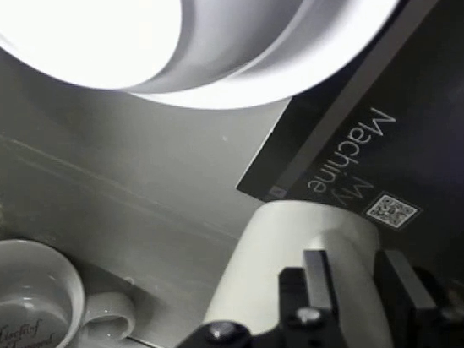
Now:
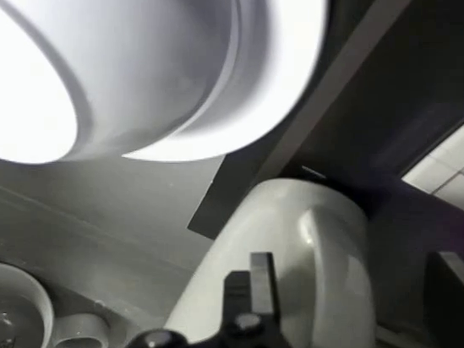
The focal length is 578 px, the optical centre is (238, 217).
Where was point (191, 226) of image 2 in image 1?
[240, 187]
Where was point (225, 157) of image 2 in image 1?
[290, 101]
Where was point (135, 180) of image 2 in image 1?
[187, 135]
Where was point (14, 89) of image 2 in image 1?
out of view
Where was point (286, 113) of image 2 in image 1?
[366, 42]
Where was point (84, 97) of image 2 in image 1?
out of view
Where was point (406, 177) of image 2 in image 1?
out of view
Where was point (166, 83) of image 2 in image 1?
out of view
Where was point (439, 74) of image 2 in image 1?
out of view
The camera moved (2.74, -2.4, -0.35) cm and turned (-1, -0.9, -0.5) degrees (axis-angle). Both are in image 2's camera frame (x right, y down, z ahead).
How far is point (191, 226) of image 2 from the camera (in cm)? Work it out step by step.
In image 1: (240, 187)
Lens distortion: small
With the camera's turn undone = (240, 187) rotated by (1, 0.9, 0.5) degrees = (249, 177)
Parallax in x = 249 - 191 = 58 px
Pixels from centre = 249 - 238 = 11 px
Depth = (focal length * move right - pixels from centre * move ahead) / parallax = (578 * 2.74 - 11 * (-0.35)) / 58 = (1583.72 - (-3.85)) / 58 = 1587.57 / 58 = 27.4 cm
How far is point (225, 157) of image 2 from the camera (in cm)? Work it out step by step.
In image 1: (290, 101)
Lens distortion: small
With the camera's turn undone = (290, 101) rotated by (1, 0.9, 0.5) degrees = (300, 91)
Parallax in x = 300 - 225 = 75 px
Pixels from centre = 300 - 238 = 62 px
Depth = (focal length * move right - pixels from centre * move ahead) / parallax = (578 * 2.74 - 62 * (-0.35)) / 75 = (1583.72 - (-21.7)) / 75 = 1605.42 / 75 = 21.4 cm
